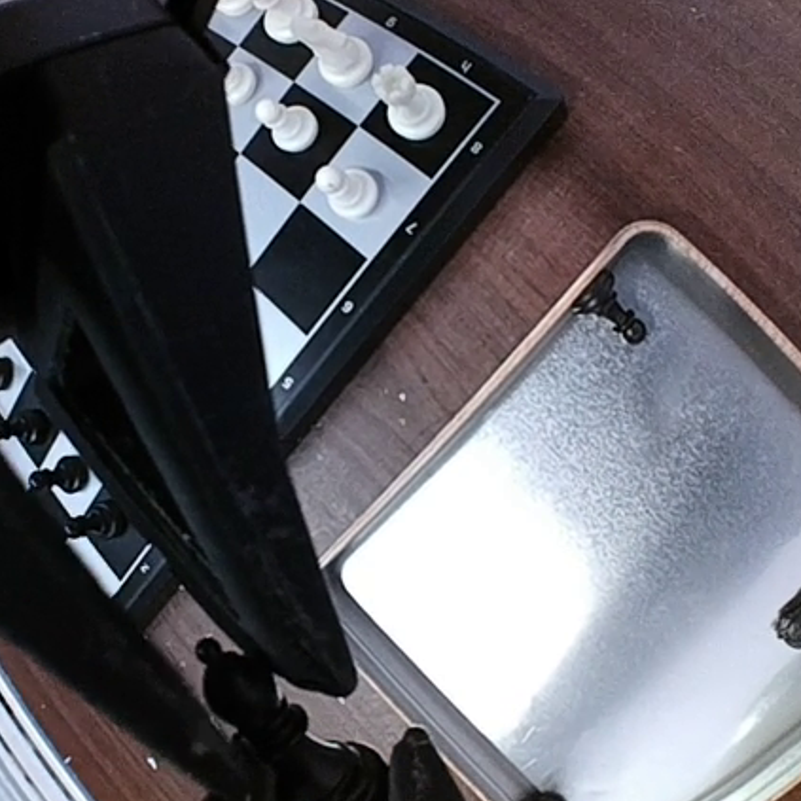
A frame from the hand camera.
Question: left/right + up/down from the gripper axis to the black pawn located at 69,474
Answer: left by 10.5cm / down by 3.4cm

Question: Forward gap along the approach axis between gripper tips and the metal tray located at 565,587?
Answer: 8.8cm

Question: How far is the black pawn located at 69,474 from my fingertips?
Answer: 18.8cm

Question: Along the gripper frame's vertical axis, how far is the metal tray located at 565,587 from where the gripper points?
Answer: down by 4.0cm

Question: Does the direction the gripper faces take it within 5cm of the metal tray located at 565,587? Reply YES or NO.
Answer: NO

